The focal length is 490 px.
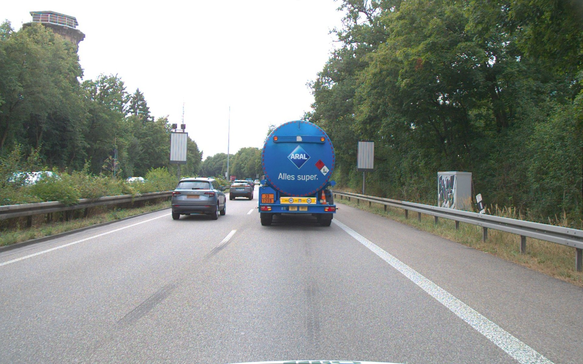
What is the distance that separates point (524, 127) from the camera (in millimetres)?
17977

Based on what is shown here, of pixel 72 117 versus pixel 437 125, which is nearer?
pixel 437 125

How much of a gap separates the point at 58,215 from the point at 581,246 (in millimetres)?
14387

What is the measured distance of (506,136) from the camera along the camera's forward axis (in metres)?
19.7

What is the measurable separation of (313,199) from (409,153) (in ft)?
68.6

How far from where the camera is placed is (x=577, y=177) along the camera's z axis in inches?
570

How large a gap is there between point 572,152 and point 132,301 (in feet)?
44.7

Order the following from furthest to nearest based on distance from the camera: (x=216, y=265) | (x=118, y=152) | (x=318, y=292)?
(x=118, y=152) → (x=216, y=265) → (x=318, y=292)

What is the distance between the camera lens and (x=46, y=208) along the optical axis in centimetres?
1387

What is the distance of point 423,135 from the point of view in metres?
29.5

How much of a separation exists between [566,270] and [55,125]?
56.5 metres

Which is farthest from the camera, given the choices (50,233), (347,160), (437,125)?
(347,160)

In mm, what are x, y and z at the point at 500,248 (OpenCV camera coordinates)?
(4613, 1495, 11088)

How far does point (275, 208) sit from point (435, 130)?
14.3 metres

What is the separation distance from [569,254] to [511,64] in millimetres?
11719

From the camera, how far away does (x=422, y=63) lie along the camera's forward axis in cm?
1873

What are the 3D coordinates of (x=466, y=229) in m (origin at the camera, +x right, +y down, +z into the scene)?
(5.00, 1.42, 14.40)

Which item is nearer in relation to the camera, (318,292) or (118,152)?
(318,292)

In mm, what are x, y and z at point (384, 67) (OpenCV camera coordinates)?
(4077, -4906, 22569)

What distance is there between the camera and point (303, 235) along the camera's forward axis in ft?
46.8

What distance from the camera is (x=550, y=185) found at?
15.3m

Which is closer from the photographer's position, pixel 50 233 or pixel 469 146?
pixel 50 233

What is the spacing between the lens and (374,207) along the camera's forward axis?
2780 cm
